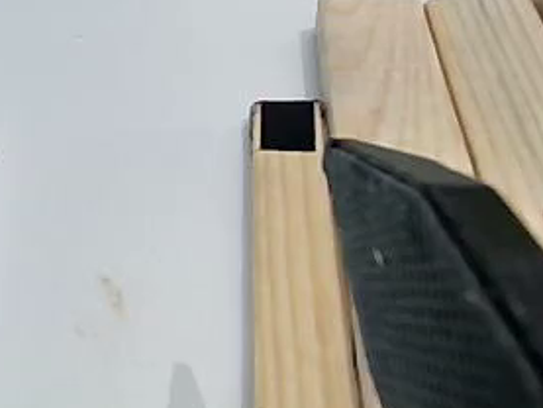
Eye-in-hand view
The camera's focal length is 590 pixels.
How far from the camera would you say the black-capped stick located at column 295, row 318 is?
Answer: Looks like 15 cm.
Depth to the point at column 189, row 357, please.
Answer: The depth is 16 cm.
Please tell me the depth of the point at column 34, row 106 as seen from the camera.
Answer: 20 cm from the camera.
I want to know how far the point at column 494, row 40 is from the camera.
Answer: The point at column 494, row 40 sits about 20 cm away.
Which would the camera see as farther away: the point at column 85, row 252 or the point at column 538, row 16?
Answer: My answer is the point at column 538, row 16.
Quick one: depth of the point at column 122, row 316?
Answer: Somewhere near 16 cm.
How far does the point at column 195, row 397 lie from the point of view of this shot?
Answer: Estimated at 15 cm.
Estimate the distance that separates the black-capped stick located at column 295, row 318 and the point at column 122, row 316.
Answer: Around 5 cm.
